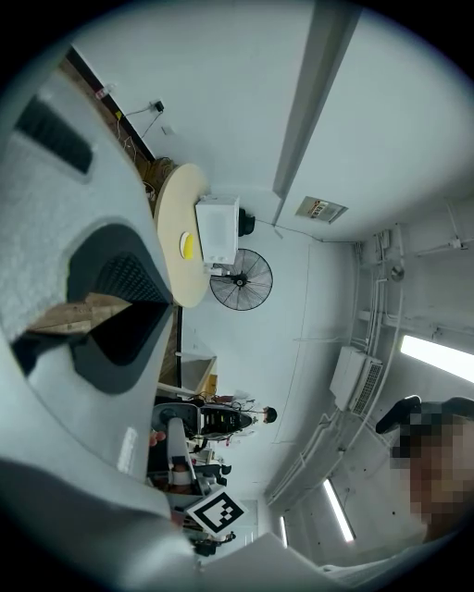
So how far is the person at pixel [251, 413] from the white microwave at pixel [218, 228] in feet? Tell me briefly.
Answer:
It comes to 5.4 ft.
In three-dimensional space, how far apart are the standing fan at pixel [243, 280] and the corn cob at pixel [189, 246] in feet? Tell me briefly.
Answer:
Looks like 3.3 ft.
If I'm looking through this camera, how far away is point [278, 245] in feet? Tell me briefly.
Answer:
I'd say 7.1 ft.
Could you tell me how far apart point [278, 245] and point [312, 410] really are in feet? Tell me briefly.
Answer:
Around 10.9 ft.
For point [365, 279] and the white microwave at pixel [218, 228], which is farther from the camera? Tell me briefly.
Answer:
Point [365, 279] is further.
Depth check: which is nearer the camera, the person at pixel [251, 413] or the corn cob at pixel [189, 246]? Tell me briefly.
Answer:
That would be the corn cob.
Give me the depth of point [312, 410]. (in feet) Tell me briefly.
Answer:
Approximately 7.5 ft.
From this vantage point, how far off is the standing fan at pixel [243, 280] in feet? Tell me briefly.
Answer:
I'd say 5.6 ft.
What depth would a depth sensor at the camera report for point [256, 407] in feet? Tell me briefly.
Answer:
Point [256, 407] sits about 4.2 ft away.
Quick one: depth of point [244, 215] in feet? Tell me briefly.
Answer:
Point [244, 215] sits about 5.8 ft away.
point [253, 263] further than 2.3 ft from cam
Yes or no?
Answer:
yes
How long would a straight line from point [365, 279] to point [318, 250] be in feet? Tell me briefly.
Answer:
Just about 3.5 ft.
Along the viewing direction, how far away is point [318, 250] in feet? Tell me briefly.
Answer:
The depth is 7.1 ft.
